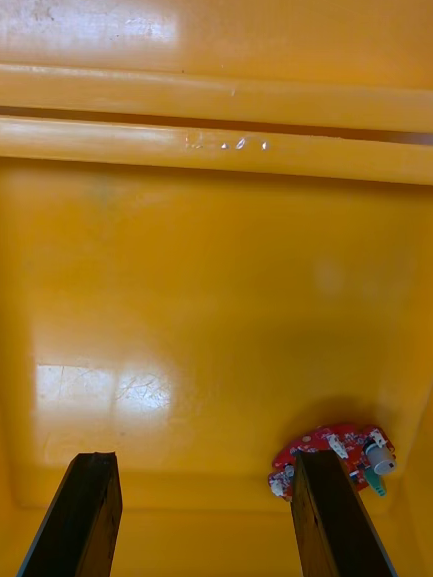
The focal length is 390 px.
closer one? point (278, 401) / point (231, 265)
point (231, 265)

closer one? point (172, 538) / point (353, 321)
point (353, 321)

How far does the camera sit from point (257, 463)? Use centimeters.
29.6 cm

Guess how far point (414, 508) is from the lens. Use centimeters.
29.4 cm

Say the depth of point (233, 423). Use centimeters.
28.1 cm

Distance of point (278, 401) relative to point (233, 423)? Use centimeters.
3.6 cm

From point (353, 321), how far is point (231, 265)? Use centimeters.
8.8 cm

